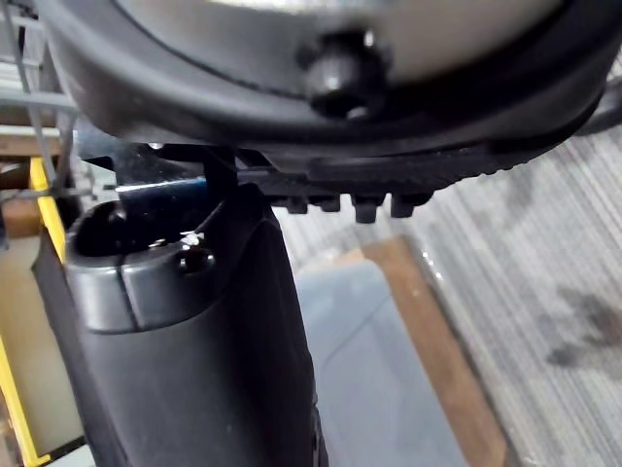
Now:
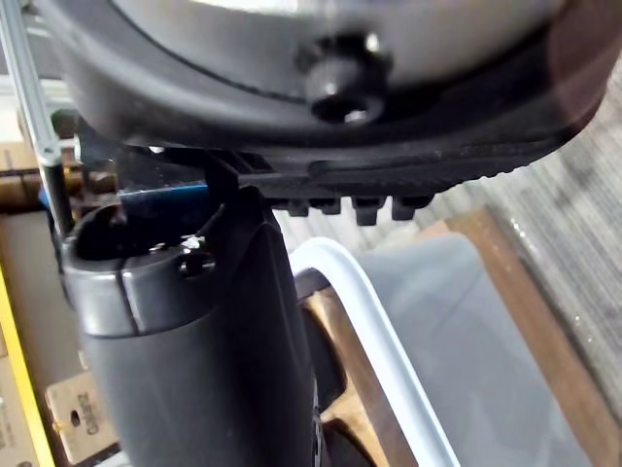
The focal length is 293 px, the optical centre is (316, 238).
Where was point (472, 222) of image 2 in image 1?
[387, 250]
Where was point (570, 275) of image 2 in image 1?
[467, 301]
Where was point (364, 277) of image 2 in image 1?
hidden
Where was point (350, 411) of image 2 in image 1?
hidden
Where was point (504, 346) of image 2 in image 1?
[403, 364]
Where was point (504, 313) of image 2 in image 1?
[407, 334]
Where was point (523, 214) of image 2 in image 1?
[431, 245]
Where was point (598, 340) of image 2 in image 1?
[488, 359]
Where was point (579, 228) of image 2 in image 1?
[473, 261]
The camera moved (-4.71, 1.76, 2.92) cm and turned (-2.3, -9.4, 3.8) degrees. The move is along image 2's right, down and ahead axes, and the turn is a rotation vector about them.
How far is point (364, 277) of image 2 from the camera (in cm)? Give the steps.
In image 1: hidden, so can't triangulate
Depth by eye ≈ 26.3 cm
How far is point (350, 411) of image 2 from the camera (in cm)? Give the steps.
In image 1: hidden, so can't triangulate
Depth by eye ≈ 30.4 cm
